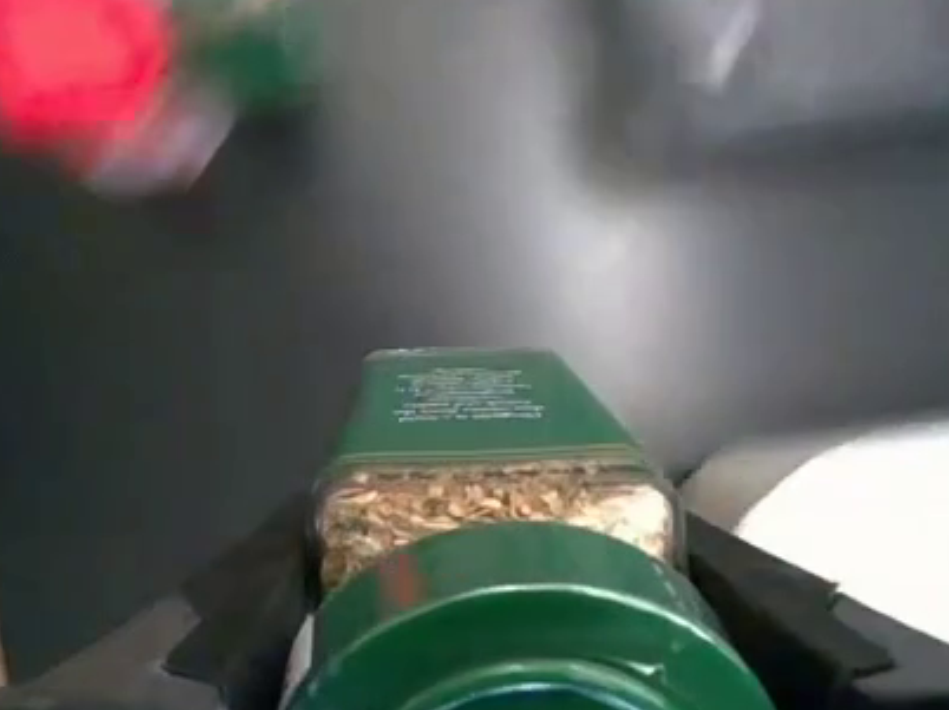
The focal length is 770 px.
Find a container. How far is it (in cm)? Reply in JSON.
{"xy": [485, 442], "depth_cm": 9.0}
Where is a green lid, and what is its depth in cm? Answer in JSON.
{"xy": [527, 689], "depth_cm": 6.1}
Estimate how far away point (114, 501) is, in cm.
32.1
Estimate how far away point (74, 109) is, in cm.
25.1
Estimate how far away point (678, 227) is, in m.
0.306
